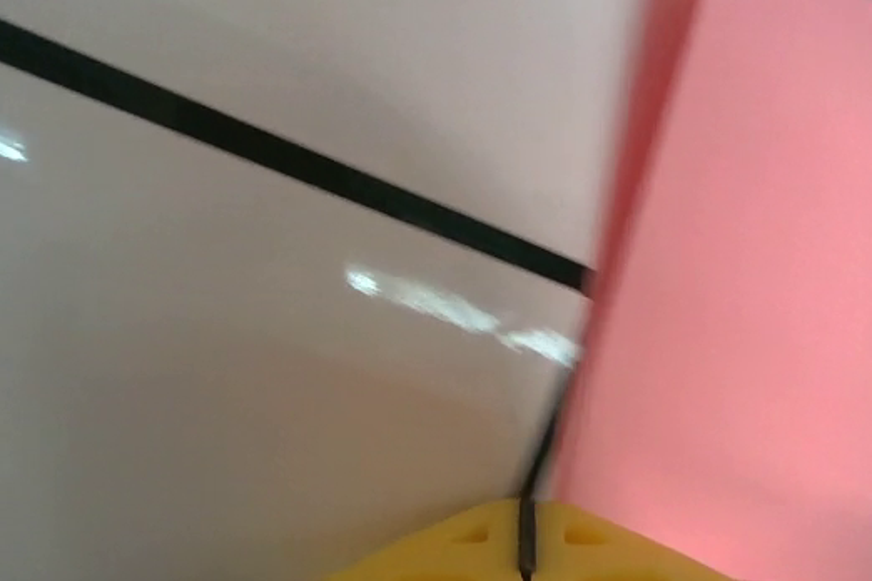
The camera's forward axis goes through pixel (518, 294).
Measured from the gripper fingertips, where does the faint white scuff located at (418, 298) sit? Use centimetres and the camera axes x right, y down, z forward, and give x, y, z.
(-1.4, -3.4, -0.9)
